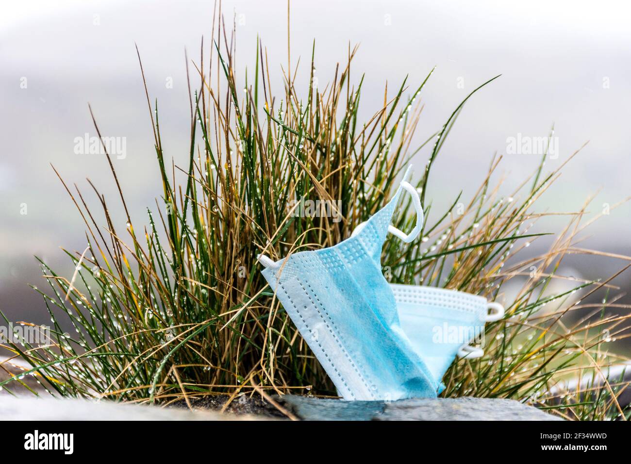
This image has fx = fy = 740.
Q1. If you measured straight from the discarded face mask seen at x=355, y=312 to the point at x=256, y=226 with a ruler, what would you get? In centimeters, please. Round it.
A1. 9 cm.

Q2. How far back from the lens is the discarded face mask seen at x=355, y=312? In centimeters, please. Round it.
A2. 43 cm.

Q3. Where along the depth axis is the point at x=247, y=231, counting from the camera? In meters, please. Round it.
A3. 0.46 m.

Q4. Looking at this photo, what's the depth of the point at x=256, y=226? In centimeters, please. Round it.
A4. 47 cm.

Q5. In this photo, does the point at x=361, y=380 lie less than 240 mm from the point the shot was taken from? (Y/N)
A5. N.

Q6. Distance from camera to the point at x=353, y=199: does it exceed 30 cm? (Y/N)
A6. Y.

